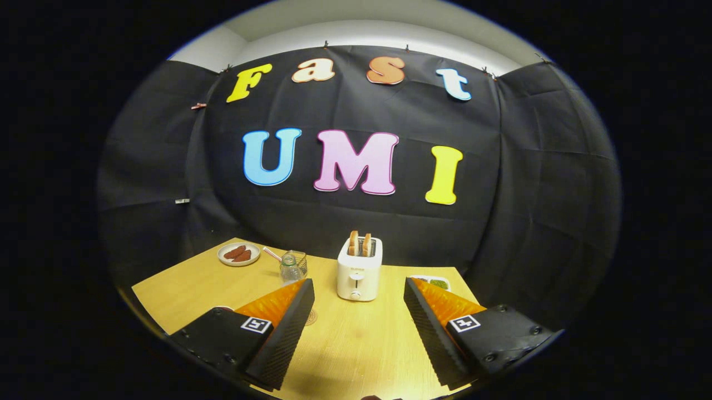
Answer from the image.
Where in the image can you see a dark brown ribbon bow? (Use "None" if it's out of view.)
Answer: None
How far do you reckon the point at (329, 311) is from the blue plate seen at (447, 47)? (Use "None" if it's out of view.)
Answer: None
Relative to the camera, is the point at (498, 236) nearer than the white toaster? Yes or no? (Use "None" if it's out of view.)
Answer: No.
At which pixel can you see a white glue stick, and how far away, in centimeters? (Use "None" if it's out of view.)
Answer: None
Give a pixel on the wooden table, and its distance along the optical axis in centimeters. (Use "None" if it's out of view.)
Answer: (356, 344), 29.9 cm
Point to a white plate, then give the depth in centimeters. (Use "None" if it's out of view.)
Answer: (239, 254), 62.4 cm
